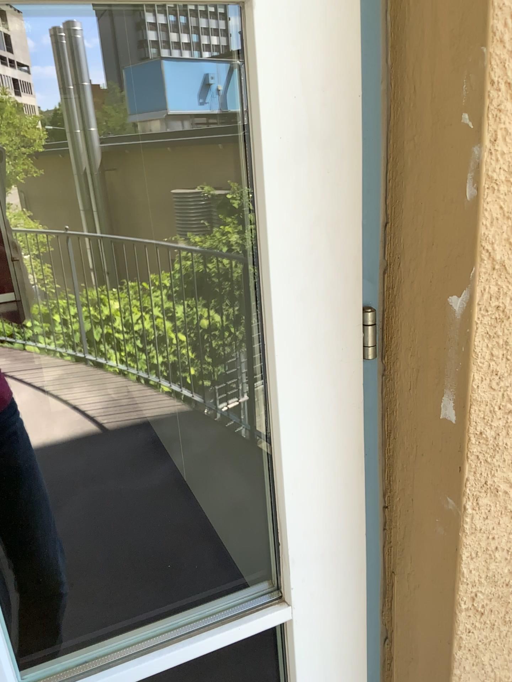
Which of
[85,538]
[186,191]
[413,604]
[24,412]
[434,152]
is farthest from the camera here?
[85,538]

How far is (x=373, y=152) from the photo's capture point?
69 centimetres

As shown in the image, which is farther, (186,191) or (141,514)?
(141,514)

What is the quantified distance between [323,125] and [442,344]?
0.28 m

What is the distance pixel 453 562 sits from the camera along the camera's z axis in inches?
28.3

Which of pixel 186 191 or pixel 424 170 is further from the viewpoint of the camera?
pixel 186 191

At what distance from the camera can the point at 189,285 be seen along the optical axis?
186 cm

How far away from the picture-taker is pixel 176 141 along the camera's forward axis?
1800 millimetres

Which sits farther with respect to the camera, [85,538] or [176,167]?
[85,538]

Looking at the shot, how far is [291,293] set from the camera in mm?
673

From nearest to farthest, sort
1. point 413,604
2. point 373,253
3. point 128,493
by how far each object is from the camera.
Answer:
1. point 373,253
2. point 413,604
3. point 128,493

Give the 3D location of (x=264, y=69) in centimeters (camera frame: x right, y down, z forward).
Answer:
(1, -27, 59)

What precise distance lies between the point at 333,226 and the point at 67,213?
286cm

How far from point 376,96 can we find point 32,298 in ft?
3.23

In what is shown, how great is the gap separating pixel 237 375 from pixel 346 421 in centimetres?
109

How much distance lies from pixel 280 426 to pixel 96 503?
7.19 ft

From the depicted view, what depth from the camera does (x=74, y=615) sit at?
6.57ft

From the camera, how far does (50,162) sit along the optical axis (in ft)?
10.3

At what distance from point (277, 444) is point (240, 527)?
57.8 inches

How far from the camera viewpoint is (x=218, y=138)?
157 centimetres

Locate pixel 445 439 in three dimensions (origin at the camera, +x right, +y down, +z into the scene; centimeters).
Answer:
(23, 13, 68)

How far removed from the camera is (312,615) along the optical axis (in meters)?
0.83

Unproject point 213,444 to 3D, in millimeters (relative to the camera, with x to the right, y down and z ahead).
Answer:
(-153, 410, 2098)
